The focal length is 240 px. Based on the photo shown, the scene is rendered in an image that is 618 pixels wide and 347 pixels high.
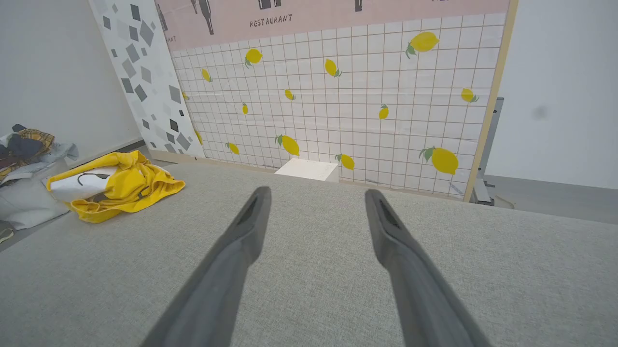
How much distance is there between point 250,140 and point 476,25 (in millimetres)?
892

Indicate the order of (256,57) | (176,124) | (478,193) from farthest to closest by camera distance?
(176,124), (256,57), (478,193)

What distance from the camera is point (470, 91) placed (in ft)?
2.125

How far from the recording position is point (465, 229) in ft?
0.935

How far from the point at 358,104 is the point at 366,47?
171 mm

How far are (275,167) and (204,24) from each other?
0.644m

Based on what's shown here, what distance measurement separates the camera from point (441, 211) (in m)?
0.324

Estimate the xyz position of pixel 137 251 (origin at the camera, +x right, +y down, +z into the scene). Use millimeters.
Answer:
(-221, 100, 300)

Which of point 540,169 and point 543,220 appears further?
point 540,169

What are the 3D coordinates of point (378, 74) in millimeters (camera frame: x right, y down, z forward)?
(213, -307, 732)

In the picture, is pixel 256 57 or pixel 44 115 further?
pixel 44 115

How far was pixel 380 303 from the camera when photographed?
20.8cm

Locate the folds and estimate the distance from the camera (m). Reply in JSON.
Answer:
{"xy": [84, 183], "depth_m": 0.353}

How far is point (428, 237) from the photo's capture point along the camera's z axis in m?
0.275

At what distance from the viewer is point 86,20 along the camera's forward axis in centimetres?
143.3

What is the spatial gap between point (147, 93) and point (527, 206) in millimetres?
1790

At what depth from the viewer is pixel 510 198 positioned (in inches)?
34.26

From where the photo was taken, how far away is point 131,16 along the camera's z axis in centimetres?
105.4
